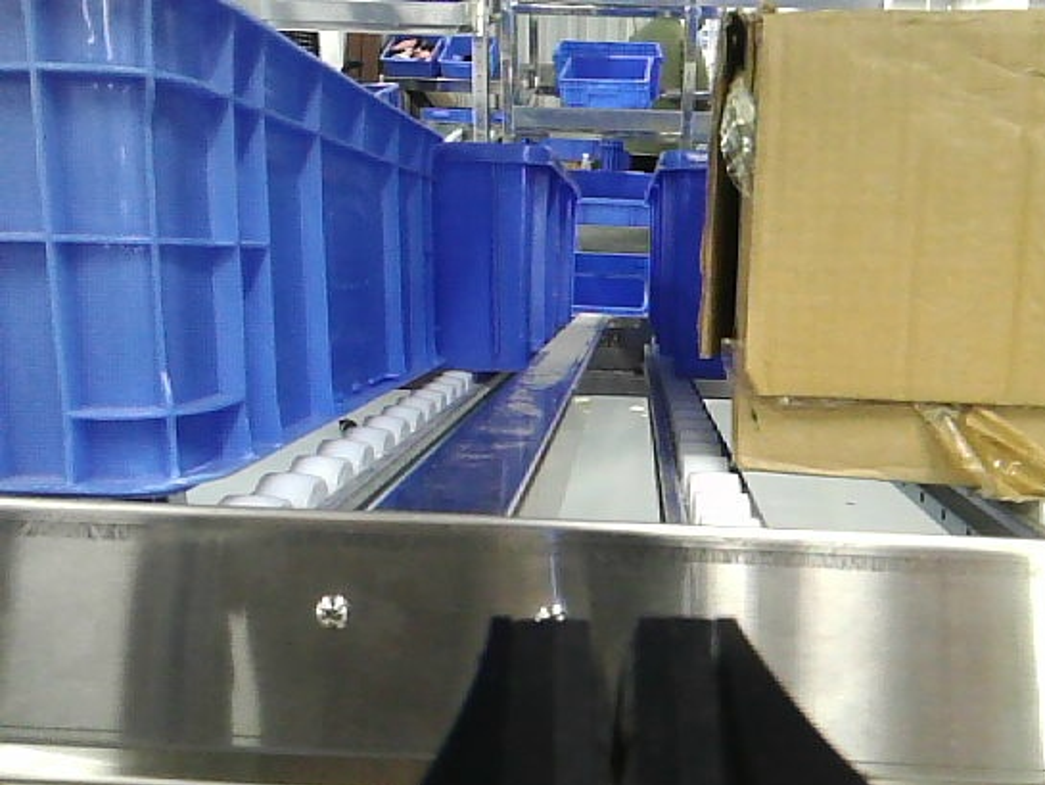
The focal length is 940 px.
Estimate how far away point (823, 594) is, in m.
0.239
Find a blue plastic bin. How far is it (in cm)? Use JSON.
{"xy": [679, 187], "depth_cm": 71.3}
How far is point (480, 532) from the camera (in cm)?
23.8
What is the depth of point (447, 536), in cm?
23.7
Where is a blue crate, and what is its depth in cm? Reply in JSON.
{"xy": [505, 200], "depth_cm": 70.2}
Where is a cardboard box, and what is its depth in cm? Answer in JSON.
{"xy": [982, 215], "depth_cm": 37.9}
